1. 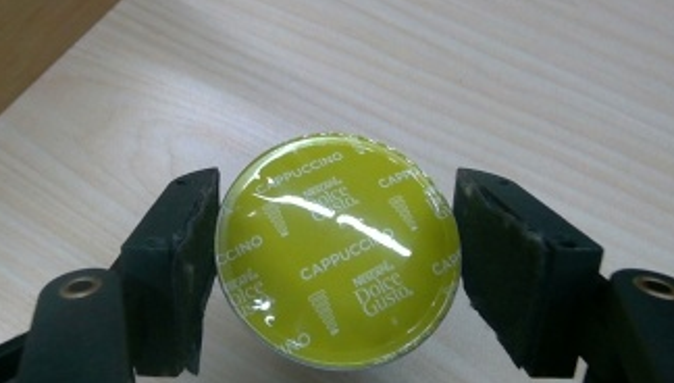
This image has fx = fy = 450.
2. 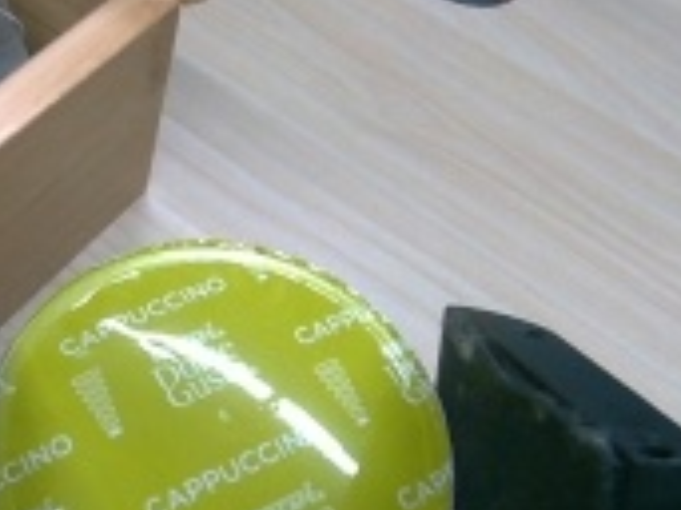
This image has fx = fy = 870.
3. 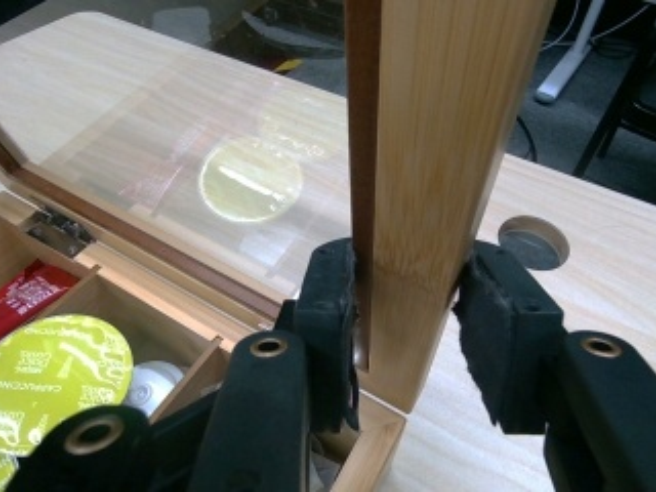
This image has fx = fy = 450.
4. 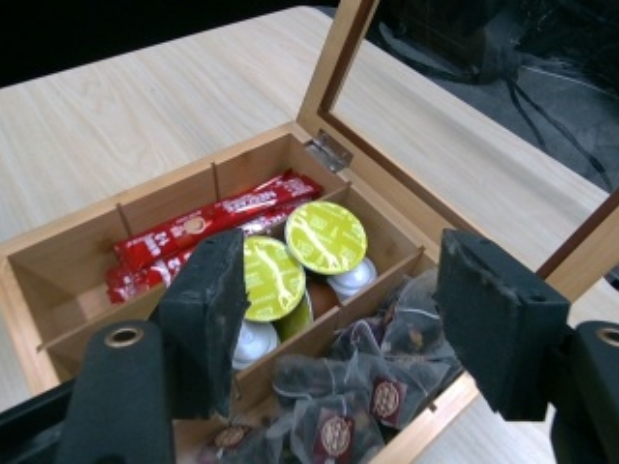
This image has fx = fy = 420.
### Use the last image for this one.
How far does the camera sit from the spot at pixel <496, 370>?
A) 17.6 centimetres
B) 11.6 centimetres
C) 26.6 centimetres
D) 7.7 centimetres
D

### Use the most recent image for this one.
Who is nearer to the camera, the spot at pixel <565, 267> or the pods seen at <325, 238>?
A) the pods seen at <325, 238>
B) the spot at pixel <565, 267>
B

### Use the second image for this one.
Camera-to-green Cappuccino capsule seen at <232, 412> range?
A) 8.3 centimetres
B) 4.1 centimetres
A

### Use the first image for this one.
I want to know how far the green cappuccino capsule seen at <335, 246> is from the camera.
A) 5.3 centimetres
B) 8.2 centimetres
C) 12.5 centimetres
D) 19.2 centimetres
B

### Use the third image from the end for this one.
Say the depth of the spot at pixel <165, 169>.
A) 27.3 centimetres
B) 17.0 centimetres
A

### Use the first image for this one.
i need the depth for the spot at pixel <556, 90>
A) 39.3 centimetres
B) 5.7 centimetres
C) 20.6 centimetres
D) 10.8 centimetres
C

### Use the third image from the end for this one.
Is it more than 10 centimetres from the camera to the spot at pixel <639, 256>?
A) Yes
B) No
A

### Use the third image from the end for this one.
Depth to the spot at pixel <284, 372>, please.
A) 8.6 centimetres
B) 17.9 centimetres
A

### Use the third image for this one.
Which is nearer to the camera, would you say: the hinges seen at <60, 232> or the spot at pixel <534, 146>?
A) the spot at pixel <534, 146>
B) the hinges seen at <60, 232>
B

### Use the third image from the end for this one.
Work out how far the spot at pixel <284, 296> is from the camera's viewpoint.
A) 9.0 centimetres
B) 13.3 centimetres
A

